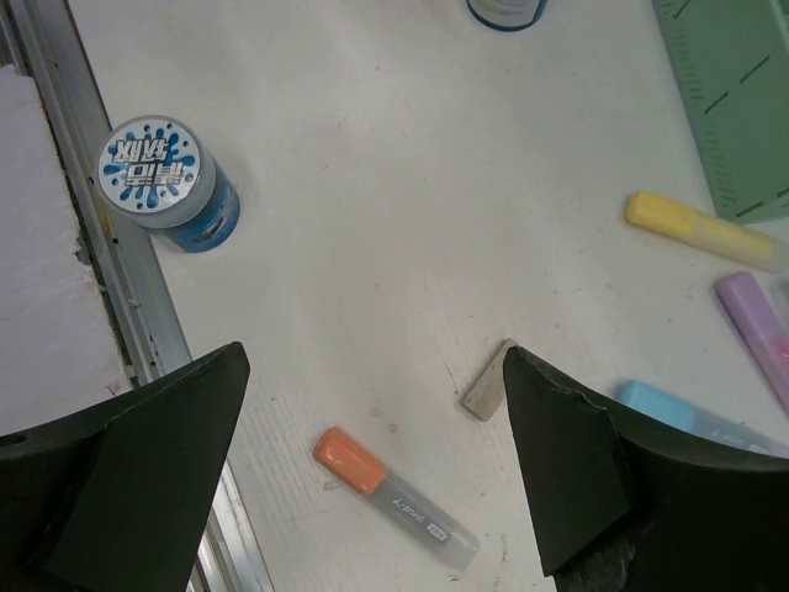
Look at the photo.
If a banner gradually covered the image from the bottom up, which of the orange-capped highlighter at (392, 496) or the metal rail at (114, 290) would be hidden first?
the orange-capped highlighter
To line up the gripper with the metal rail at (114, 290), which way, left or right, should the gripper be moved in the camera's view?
left
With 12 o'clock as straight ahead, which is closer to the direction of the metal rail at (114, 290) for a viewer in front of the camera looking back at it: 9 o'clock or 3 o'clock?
3 o'clock
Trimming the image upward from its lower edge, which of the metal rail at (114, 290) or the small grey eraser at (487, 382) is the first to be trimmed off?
the small grey eraser
